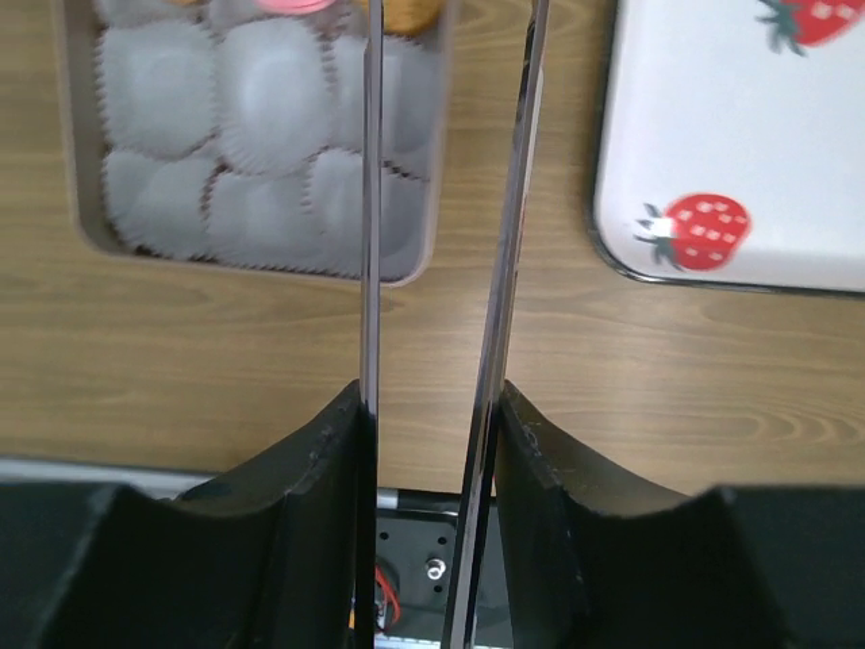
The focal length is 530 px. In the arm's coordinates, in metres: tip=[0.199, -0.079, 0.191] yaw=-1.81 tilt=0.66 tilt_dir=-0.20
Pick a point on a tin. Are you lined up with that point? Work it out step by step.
Tin: pixel (203, 260)
Going straight down, the gripper lands at: (445, 292)
Offset right in the image: about -0.136 m
Offset up in the image: about 0.023 m
Image right, in the arm's axes = (cos(yaw), sin(yaw)) = (cos(-1.81), sin(-1.81)) = (-0.237, -0.972)
Image up, in the arm's axes = (-sin(yaw), cos(yaw)) = (0.972, -0.237)
Move = offset right * image right + offset up * image up = -0.136 * (-0.237, -0.972) + 0.023 * (0.972, -0.237) = (0.055, 0.127) m
Target = tip + move = (0.199, -0.079) + (0.055, 0.127) = (0.254, 0.048) m
Distance to move = sqrt(0.055^2 + 0.127^2) = 0.138 m
Lined up (within 0.02 m)? 0.138 >= 0.02, so no
